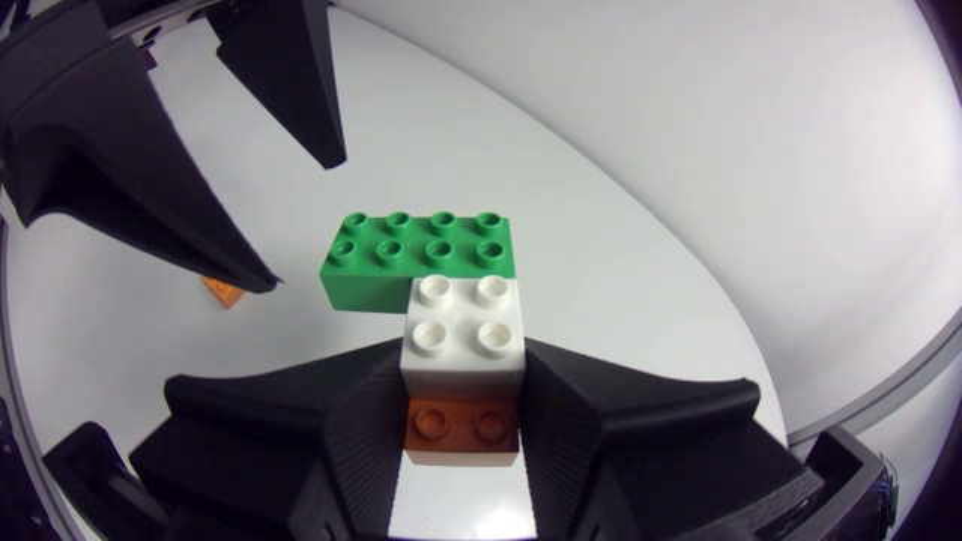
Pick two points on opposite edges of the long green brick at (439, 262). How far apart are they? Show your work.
Physical span ≈ 6.4 cm
Edges: (323, 262), (513, 262)
Span in the image = 513 - 323 = 190 px
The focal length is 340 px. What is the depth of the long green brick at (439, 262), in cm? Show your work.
Depth = focal length * physical span / span in the image = 340 * 6.4 / 190 = 11.5 cm
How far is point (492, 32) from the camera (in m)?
0.57
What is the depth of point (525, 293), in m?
0.35
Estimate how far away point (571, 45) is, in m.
0.51
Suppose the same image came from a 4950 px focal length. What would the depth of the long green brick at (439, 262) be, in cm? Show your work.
Depth = focal length * physical span / span in the image = 4950 * 6.4 / 190 = 166.7 cm
